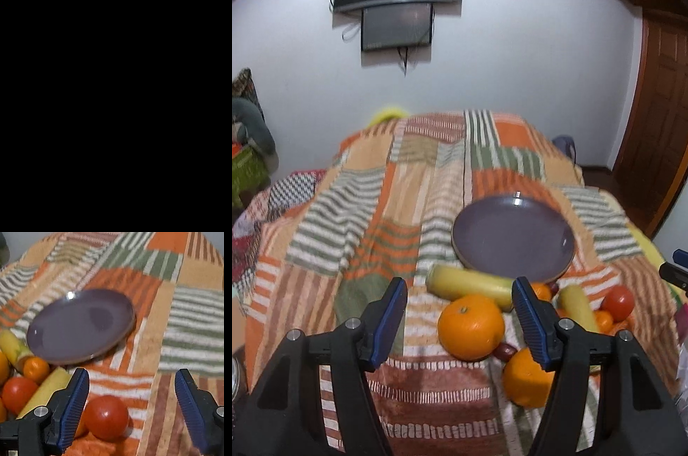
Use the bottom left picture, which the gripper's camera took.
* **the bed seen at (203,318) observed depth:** 31.3 cm
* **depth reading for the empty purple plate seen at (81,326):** 33.8 cm
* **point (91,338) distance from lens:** 31.3 cm
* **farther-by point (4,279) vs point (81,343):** 18.8 cm
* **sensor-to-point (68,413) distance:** 8.0 cm
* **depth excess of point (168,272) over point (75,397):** 36.3 cm
